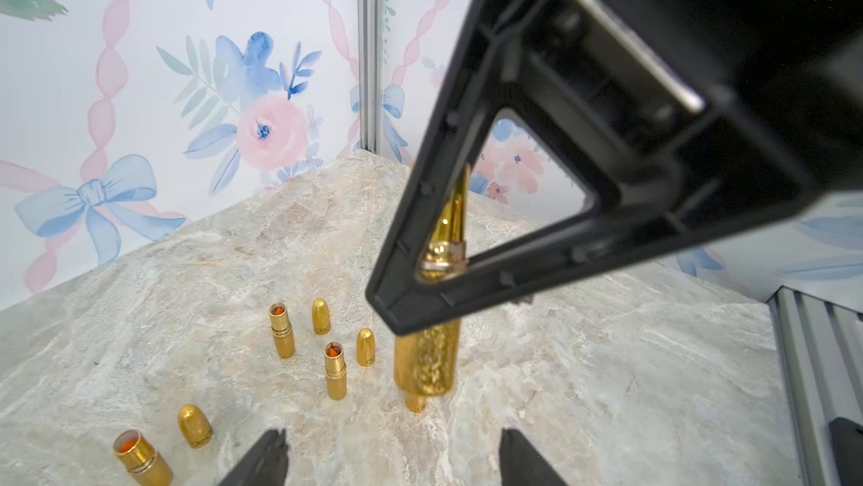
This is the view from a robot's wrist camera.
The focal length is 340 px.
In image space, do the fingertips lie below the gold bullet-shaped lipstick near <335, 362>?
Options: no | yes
yes
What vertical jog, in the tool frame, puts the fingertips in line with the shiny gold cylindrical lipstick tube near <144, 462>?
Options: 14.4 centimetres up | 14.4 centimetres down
14.4 centimetres down
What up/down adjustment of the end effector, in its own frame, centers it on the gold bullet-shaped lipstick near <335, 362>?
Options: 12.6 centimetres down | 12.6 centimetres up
12.6 centimetres down
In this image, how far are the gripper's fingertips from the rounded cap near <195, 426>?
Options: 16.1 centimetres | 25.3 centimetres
25.3 centimetres
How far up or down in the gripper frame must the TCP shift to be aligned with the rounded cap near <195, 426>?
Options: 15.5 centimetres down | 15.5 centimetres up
15.5 centimetres down
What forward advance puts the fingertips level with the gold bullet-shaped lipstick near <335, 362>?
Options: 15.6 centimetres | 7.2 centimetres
15.6 centimetres
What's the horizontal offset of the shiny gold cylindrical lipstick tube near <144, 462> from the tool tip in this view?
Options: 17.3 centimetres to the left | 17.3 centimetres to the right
17.3 centimetres to the left
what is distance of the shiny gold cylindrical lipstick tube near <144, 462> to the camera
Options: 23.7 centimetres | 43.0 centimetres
23.7 centimetres
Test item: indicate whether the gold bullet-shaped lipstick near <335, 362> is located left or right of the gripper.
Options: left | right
left
